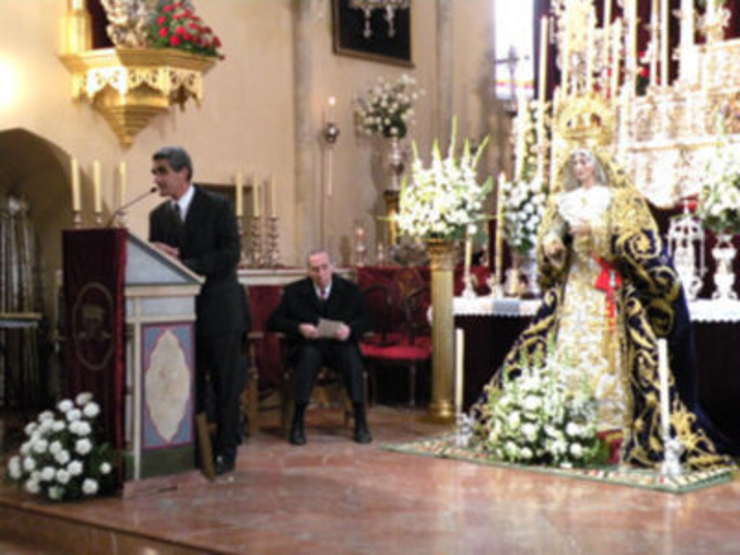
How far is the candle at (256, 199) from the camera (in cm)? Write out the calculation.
Opposite edges: (256, 175), (257, 218)
Real size ≈ 32.5 cm
Apparent size = sqrt((257 - 256)^2 + (218 - 175)^2) = 43 px
Focal length ≈ 1200 px
Distance from the camera = focal length * real size / apparent size = 1200 * 32.5 / 43 = 907.0 cm
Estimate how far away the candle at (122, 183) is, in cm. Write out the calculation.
Opposite edges: (122, 161), (123, 205)
Real size ≈ 30.1 cm
Apparent size = sqrt((123 - 122)^2 + (205 - 161)^2) = 44 px
Distance from the camera = focal length * real size / apparent size = 1200 * 30.1 / 44 = 820.9 cm
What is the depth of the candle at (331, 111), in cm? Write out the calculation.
Opposite edges: (331, 96), (329, 123)
Real size ≈ 22.3 cm
Apparent size = sqrt((331 - 329)^2 + (123 - 96)^2) = 27 px
Distance from the camera = focal length * real size / apparent size = 1200 * 22.3 / 27 = 991.1 cm
